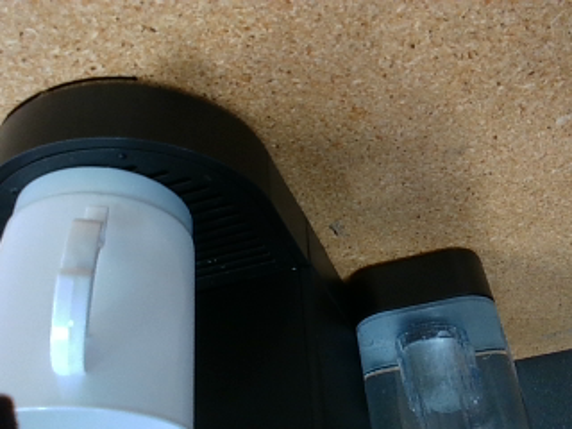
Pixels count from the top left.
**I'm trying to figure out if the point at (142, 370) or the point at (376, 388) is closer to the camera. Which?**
the point at (142, 370)

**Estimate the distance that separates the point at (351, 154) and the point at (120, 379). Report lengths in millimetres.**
roughly 135 millimeters

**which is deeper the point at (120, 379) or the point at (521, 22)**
the point at (521, 22)

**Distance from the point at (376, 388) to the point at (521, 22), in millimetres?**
roughly 193 millimeters

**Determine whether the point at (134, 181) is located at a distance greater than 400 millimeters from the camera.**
nope

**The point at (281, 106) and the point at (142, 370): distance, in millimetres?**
roughly 111 millimeters

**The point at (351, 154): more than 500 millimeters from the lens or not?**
nope

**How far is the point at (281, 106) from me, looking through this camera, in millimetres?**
roughly 213 millimeters

